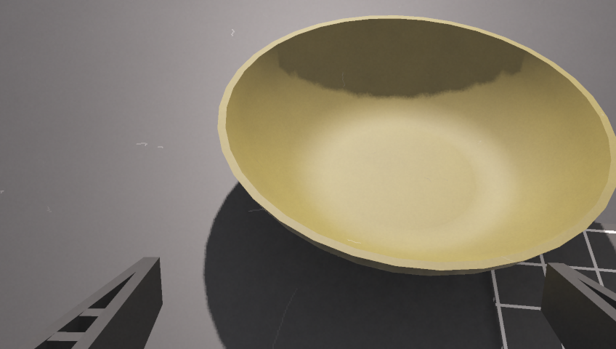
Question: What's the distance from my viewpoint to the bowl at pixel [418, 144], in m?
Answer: 0.263 metres

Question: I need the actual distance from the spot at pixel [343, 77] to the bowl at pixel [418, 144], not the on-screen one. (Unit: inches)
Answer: 1.9 inches

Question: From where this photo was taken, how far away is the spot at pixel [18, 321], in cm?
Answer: 20.1 centimetres

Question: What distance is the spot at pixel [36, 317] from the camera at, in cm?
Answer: 20.2 centimetres

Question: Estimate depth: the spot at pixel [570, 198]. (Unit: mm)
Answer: 212 millimetres

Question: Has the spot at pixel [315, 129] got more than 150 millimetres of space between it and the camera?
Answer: yes

